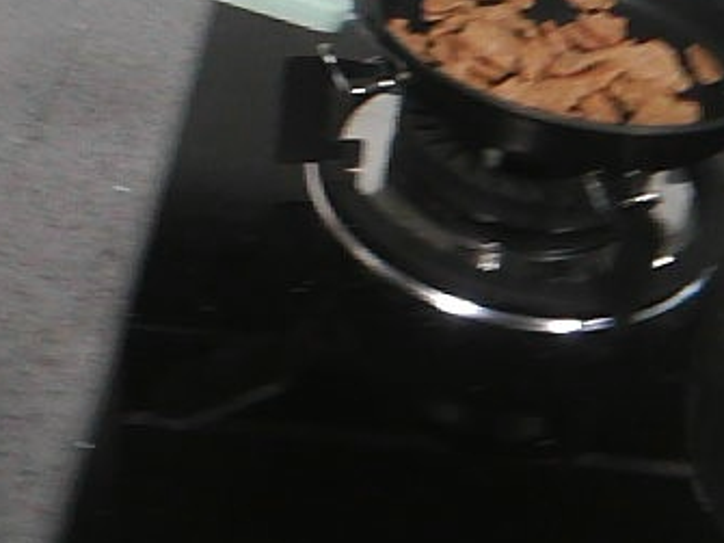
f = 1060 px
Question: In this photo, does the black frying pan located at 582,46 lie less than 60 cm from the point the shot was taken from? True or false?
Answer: true

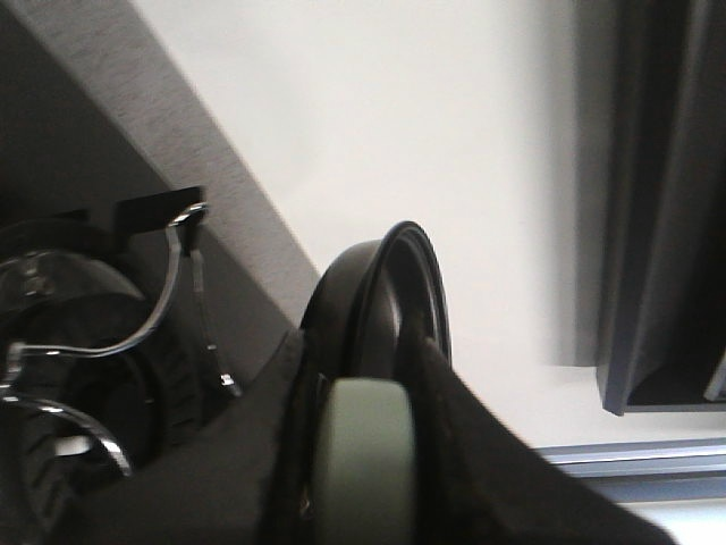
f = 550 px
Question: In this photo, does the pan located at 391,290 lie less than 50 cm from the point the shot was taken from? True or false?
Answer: true

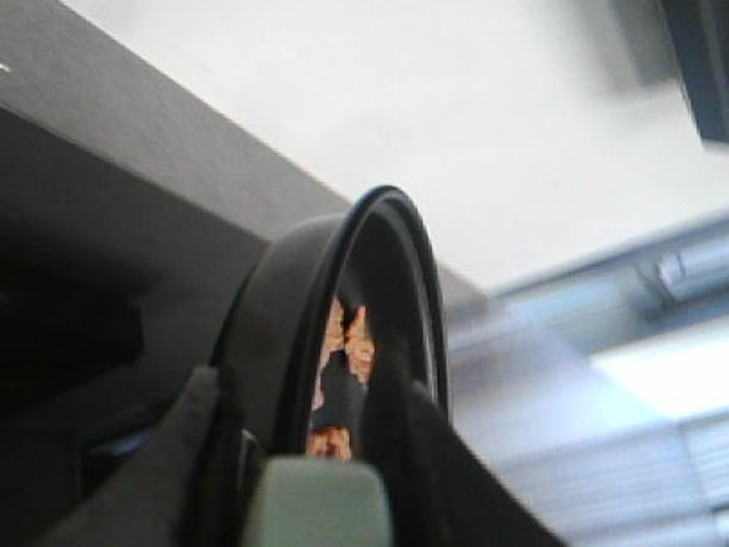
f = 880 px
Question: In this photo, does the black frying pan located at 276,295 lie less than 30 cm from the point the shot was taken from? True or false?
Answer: true

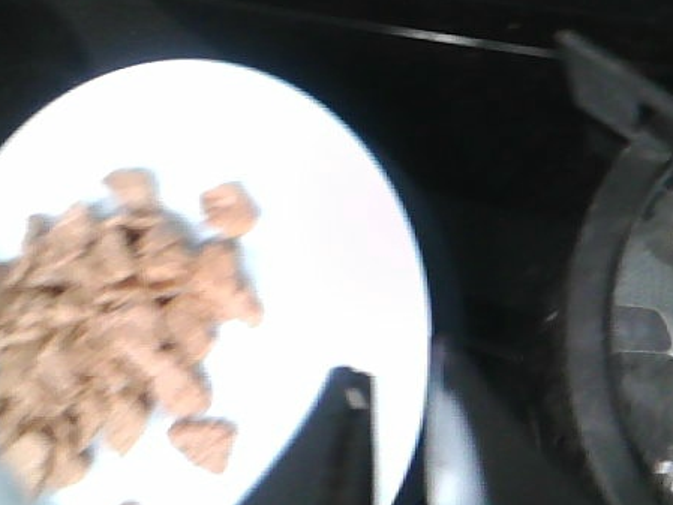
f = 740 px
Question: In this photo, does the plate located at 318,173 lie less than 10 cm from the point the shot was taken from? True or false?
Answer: false

